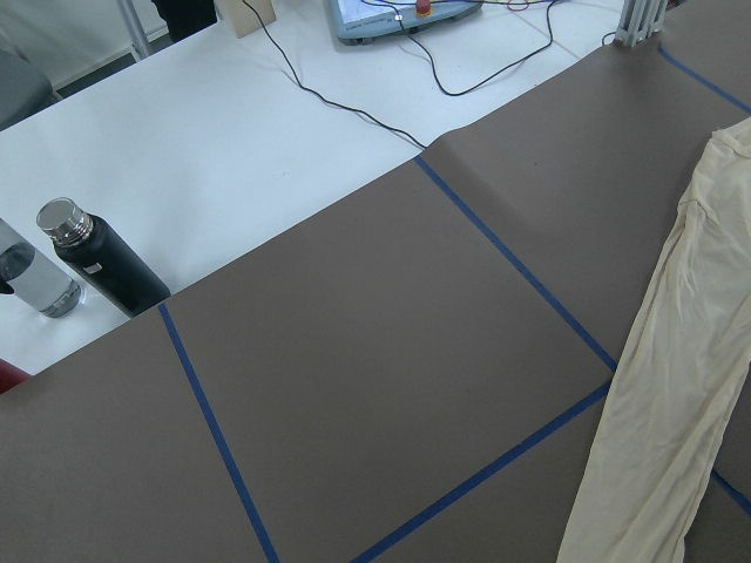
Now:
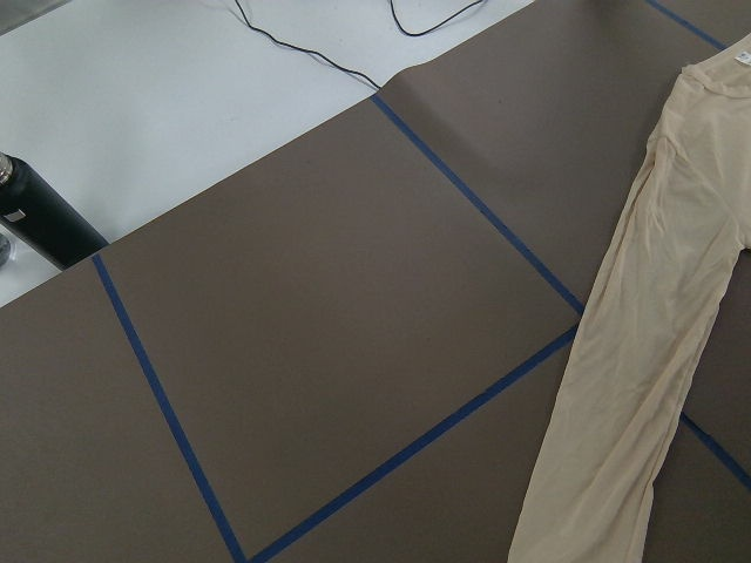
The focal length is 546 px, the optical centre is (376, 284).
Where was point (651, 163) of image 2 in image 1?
[682, 225]
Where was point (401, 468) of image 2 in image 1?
[442, 515]
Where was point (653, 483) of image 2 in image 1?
[684, 538]
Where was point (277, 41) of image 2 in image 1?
[325, 100]
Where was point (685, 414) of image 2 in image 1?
[716, 471]
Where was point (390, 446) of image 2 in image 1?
[431, 493]
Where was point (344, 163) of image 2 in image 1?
[389, 221]
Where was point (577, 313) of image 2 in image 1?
[610, 370]
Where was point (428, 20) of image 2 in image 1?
[468, 80]
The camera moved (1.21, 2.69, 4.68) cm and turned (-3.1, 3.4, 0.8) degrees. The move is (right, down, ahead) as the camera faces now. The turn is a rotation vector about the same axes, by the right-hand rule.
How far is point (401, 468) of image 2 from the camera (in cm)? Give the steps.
In image 1: (442, 515)
Lens distortion: small
Corrected for the turn = (442, 515) rotated by (3.1, -3.4, -0.8) degrees = (411, 479)
Shift in y = 479 - 468 = 11 px
Pixels from centre = 479 - 284 = 195 px
Depth = (focal length * move down - pixels from centre * move ahead) / shift = (546 * 2.69 - 195 * 4.68) / 11 = (1468.74 - 912.6) / 11 = 556.14 / 11 = 50.6 cm
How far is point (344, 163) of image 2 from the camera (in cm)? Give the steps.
In image 1: (389, 221)
Lens distortion: small
Corrected for the turn = (389, 221) rotated by (3.1, -3.4, -0.8) degrees = (355, 191)
Shift in y = 191 - 163 = 28 px
Pixels from centre = 191 - 284 = -93 px
Depth = (focal length * move down - pixels from centre * move ahead) / shift = (546 * 2.69 - (-93) * 4.68) / 28 = (1468.74 - (-435.24)) / 28 = 1903.98 / 28 = 68.0 cm
